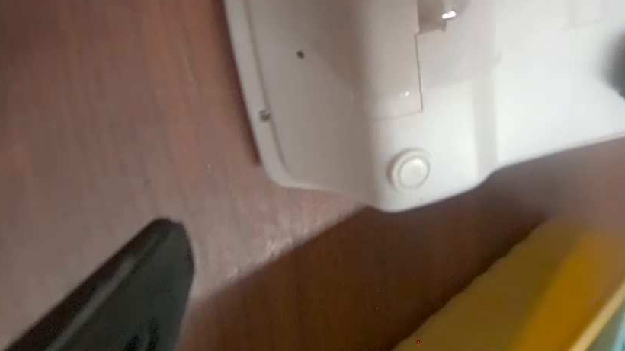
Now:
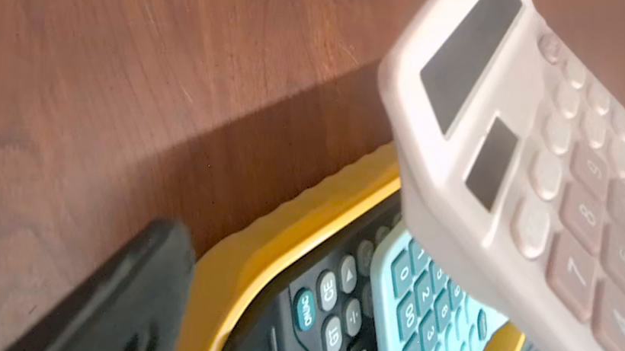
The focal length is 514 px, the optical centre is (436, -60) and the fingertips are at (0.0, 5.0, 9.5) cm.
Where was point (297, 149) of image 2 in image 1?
[393, 271]
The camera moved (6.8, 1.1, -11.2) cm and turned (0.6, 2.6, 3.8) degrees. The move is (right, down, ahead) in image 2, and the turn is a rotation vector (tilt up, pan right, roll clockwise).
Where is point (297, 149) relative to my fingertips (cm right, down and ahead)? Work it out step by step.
Same point in image 1: (393, 271)
Lens distortion: small
With the camera's turn undone = (393, 271) rotated by (-0.6, -2.6, -3.8) degrees = (392, 283)
Parallax in y = 283 - 149 = 134 px
Pixels from centre = 283 - (-60) = 343 px
Depth = (focal length * move down - pixels from centre * move ahead) / parallax = (514 * 1.1 - 343 * (-11.2)) / 134 = (565.4 - (-3841.6)) / 134 = 4407 / 134 = 32.9 cm
Right of the camera ~ -8.8 cm
Down from the camera ~ 12.5 cm
From the fingertips = (right, down, depth) - fingertips = (-8.8, 12.5, 32.9) - (0.0, 5.0, 9.5) = (-8.8, 7.5, 23.4) cm
Between the fingers? no
